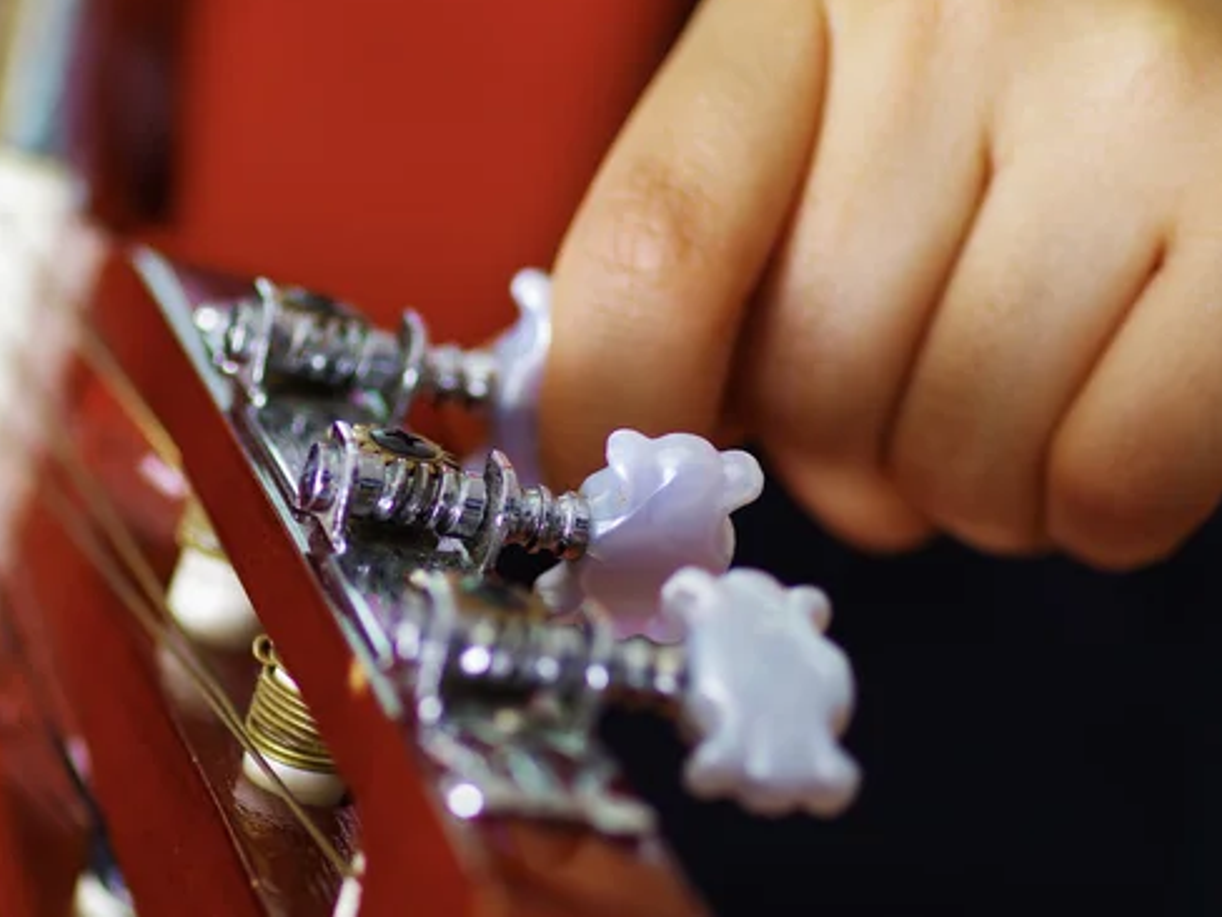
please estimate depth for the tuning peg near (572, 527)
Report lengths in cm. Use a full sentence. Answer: The z-distance from the camera to the tuning peg near (572, 527) is 21 cm.
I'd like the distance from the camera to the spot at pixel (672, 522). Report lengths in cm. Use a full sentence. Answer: In this image, the depth of the spot at pixel (672, 522) is roughly 21 cm.
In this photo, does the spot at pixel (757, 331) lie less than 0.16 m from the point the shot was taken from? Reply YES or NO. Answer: NO.
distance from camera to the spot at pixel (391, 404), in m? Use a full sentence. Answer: The range from the camera to the spot at pixel (391, 404) is 0.26 m.
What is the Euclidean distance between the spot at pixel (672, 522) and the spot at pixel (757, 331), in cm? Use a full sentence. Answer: A string stretched from the spot at pixel (672, 522) to the spot at pixel (757, 331) would measure 5 cm.
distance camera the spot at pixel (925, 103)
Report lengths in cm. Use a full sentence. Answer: Measured from the camera, the spot at pixel (925, 103) is 25 cm away.
